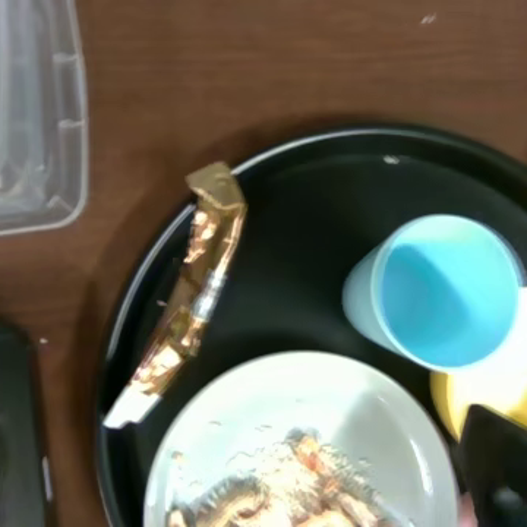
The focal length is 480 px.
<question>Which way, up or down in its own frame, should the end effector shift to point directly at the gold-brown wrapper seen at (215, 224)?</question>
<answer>Down</answer>
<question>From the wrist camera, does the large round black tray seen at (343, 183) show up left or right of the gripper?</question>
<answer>Right</answer>
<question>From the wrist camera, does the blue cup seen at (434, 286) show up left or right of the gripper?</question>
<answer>Right</answer>
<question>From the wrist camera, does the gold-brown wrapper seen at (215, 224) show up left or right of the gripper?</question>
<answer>Left</answer>
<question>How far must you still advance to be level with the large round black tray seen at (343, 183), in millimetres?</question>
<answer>246 millimetres</answer>
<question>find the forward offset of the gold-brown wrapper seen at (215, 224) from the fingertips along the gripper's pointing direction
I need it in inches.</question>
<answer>7.5 inches</answer>
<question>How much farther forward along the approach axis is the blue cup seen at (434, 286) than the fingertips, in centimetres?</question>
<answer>18.5 centimetres</answer>
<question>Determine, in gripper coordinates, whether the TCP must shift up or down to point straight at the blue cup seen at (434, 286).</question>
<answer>Down</answer>
